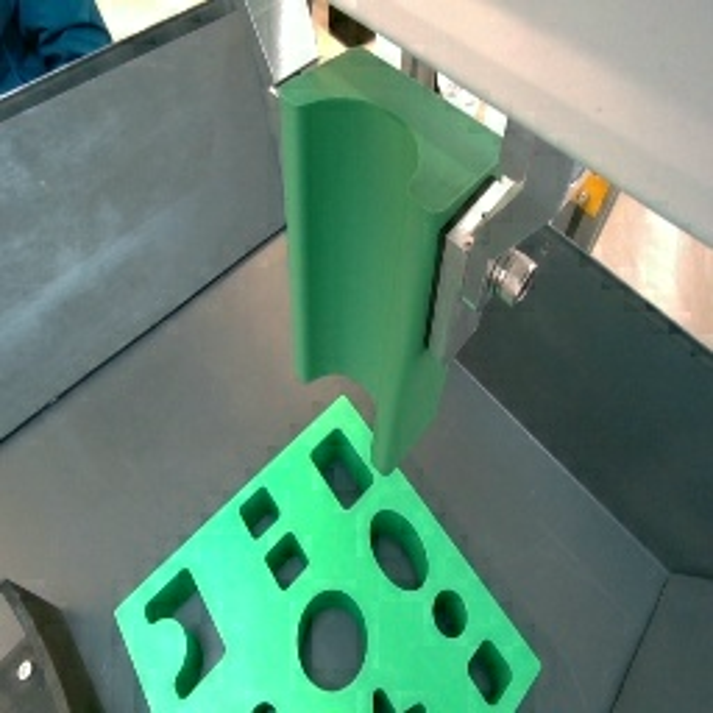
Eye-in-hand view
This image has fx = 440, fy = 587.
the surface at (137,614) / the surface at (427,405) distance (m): 0.28
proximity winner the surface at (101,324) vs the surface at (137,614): surface at (137,614)
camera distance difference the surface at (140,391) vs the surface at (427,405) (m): 0.29
